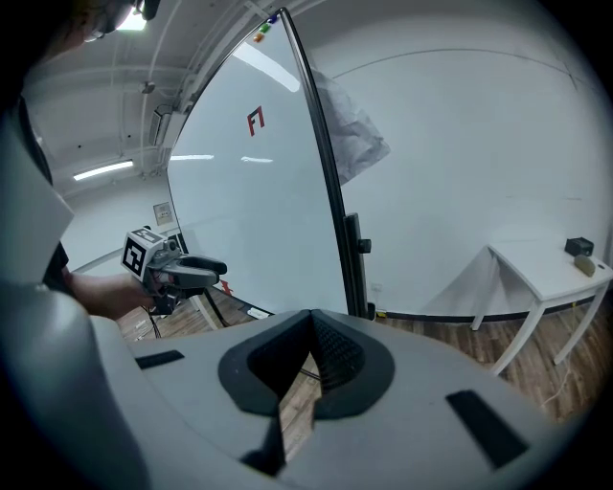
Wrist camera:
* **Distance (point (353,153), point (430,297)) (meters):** 1.33
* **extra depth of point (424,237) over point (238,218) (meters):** 0.46
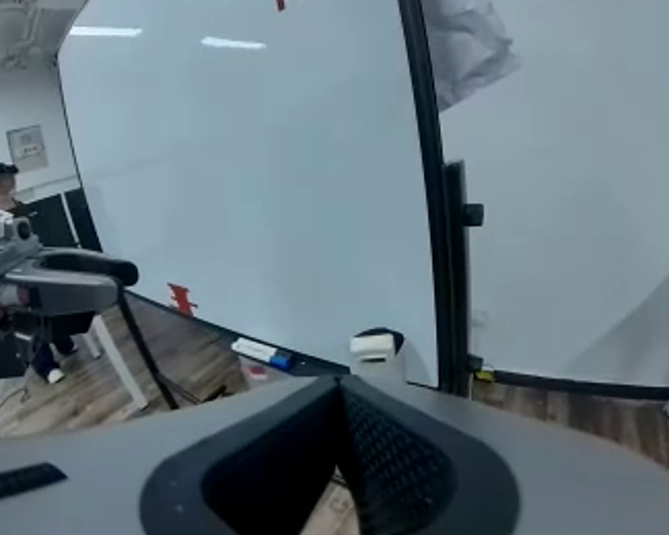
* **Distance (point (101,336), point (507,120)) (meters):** 2.07
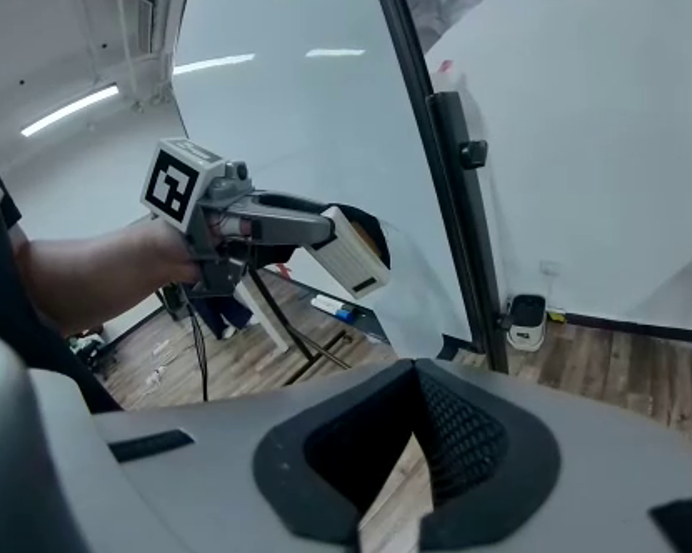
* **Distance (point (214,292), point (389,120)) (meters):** 0.27
